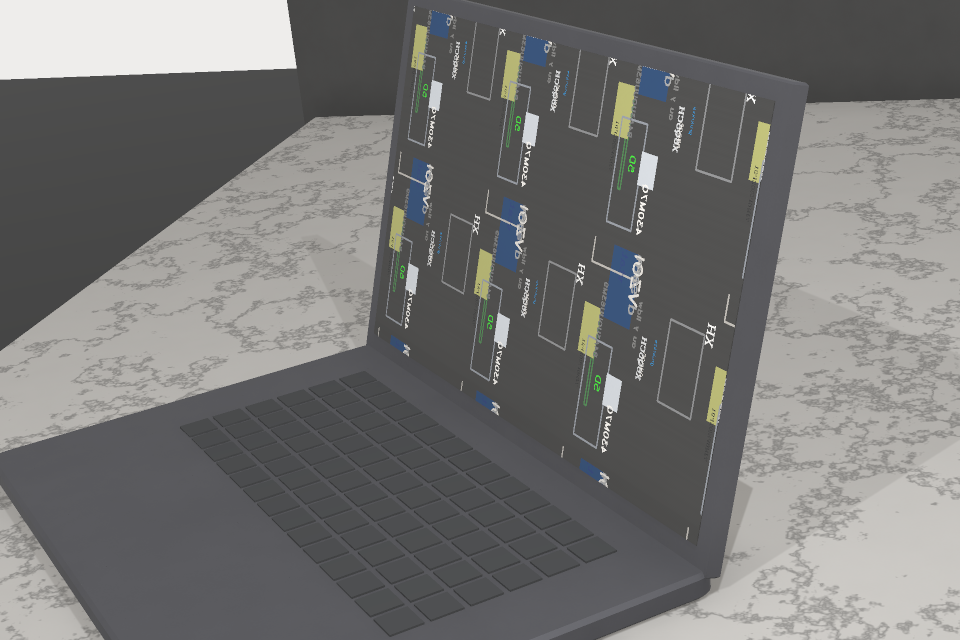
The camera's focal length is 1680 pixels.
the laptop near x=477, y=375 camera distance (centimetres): 88.1
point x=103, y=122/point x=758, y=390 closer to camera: point x=758, y=390
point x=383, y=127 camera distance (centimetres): 151.7
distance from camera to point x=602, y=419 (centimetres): 78.0
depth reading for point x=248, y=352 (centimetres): 103.7
